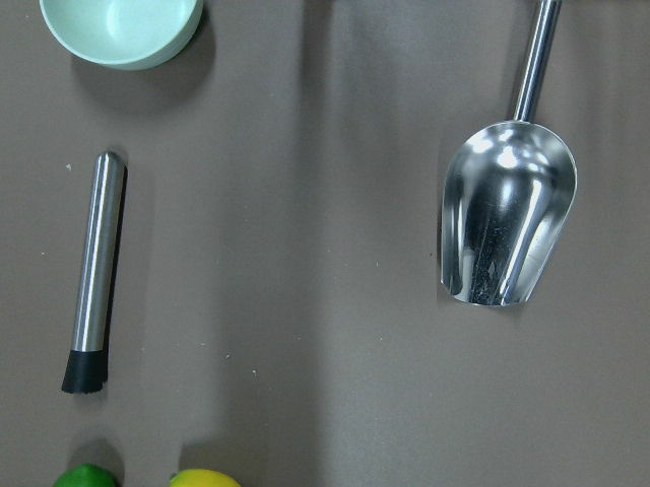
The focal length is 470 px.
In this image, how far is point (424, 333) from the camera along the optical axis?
1.292ft

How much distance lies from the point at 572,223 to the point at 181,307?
339mm

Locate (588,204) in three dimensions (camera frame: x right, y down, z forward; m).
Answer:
(0.216, -0.031, 0.387)

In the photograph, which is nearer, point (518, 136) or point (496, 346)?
point (518, 136)

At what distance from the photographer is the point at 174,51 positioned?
0.39 metres

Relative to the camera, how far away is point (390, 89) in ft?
1.32

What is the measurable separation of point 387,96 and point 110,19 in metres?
0.26

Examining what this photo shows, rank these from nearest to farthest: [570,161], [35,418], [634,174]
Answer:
1. [570,161]
2. [634,174]
3. [35,418]

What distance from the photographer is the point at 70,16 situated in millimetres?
397

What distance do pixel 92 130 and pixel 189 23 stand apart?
0.14 meters

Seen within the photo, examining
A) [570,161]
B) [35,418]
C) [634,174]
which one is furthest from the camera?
[35,418]

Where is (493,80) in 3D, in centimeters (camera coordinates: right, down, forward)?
(14.1, -13.7, 39.7)

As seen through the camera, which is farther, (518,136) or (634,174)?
(634,174)

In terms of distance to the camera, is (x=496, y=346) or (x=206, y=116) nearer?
(x=496, y=346)

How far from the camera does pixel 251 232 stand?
410mm

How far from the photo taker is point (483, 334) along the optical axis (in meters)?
0.39

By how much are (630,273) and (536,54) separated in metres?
0.19

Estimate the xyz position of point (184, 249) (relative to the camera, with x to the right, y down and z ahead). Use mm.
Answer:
(-125, 6, 415)

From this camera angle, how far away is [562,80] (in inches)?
15.42

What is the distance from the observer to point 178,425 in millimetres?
409

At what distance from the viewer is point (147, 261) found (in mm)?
417

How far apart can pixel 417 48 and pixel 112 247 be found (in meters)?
0.32

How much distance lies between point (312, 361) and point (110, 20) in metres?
0.35
